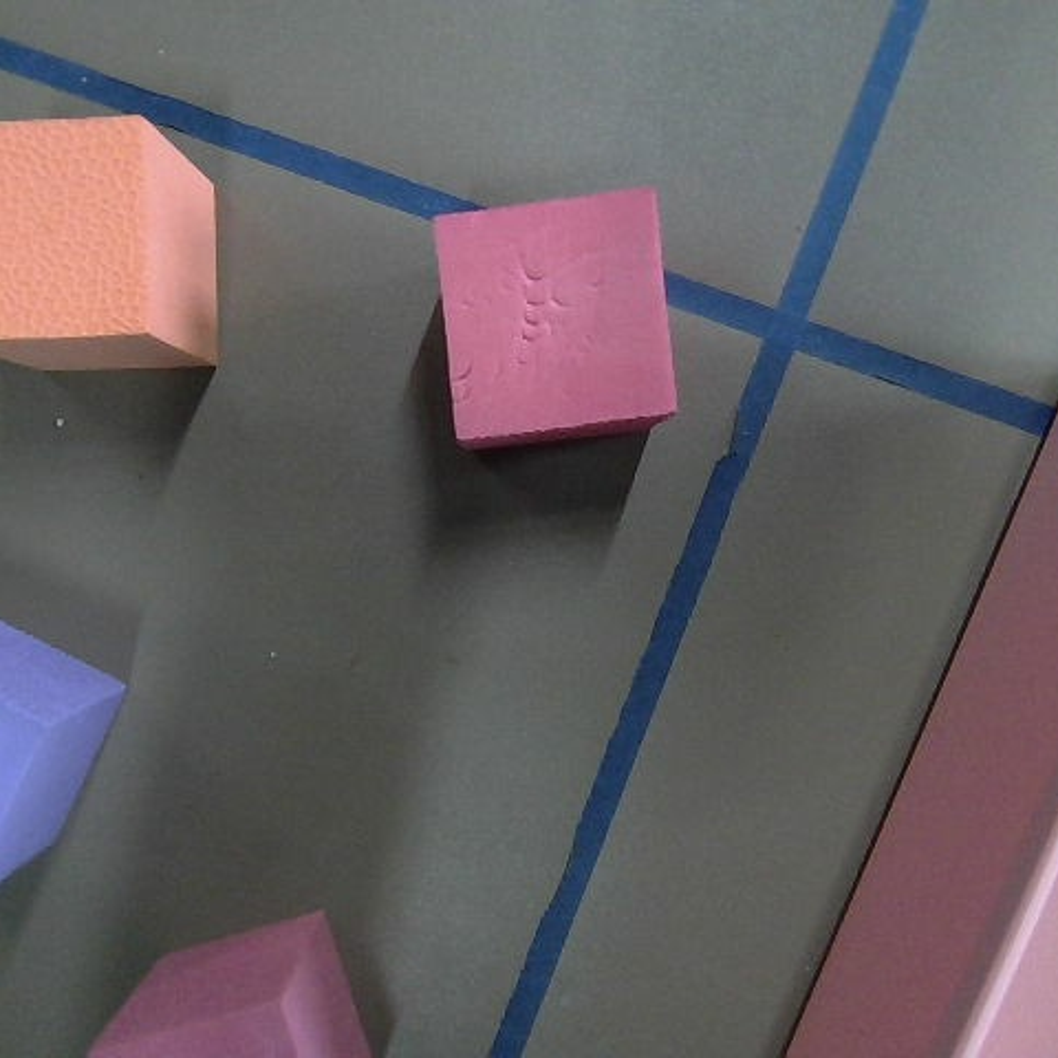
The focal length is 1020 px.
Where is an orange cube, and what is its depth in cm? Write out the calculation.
Location: (76, 225)
Edges: (74, 120), (80, 369)
Apparent size = √((80 - 74)² + (369 - 120)²) = 249 px
Actual size ≈ 7.5 cm
Depth = focal length × actual size / apparent size = 1020 × 7.5 / 249 = 30.7 cm
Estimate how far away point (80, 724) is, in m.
0.313
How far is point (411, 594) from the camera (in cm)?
33.6
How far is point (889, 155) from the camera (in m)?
0.321
